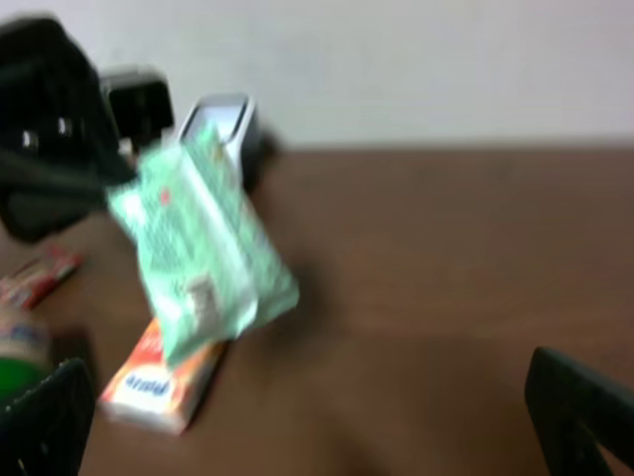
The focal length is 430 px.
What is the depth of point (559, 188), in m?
0.447
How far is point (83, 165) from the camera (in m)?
0.241
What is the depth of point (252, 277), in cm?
21.9
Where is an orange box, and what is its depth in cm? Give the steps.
Position in the image: (152, 394)
Edge pixels: (126, 360), (201, 396)
Apparent size = sqrt((201 - 126)^2 + (396 - 360)^2) = 83 px
True size ≈ 5.4 cm
Depth = focal length * true size / apparent size = 430 * 5.4 / 83 = 28.0 cm
